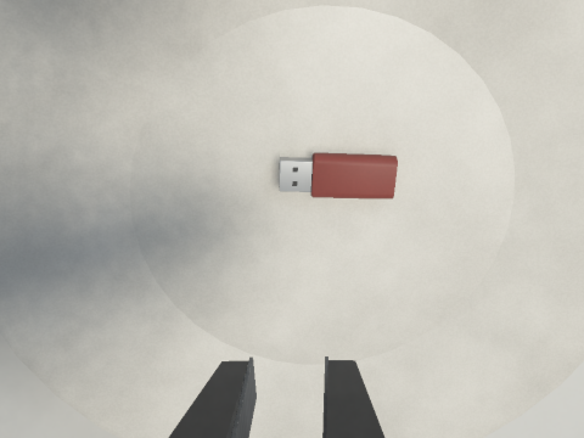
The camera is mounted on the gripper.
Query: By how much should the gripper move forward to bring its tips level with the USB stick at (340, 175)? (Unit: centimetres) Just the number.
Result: 10.0
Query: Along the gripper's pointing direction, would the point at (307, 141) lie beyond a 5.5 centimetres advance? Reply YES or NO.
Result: YES
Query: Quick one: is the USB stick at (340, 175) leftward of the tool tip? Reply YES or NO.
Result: NO
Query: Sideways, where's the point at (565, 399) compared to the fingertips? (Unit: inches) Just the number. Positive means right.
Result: +4.9
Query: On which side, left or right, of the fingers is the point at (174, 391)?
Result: left
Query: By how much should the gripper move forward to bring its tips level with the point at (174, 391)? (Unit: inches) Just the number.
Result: 3.6
